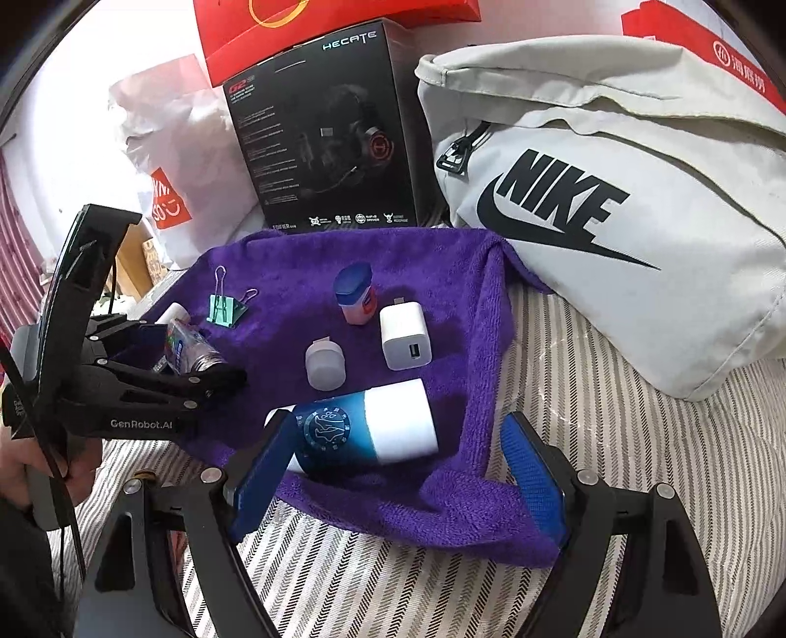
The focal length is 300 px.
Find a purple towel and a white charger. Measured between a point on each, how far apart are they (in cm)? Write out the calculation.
Purple towel: at (437, 503), depth ~ 9.1 cm
White charger: at (405, 333), depth ~ 16.1 cm
Gap across the image ~ 5.9 cm
Depth gap = 16.1 - 9.1 = 7.0 cm
Straight-line distance = sqrt(gap across the image**2 + depth gap**2) = sqrt(5.9**2 + 7.0**2) = 9.2 cm
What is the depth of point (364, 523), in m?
0.09
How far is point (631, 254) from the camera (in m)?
0.12
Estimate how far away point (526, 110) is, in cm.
16.8
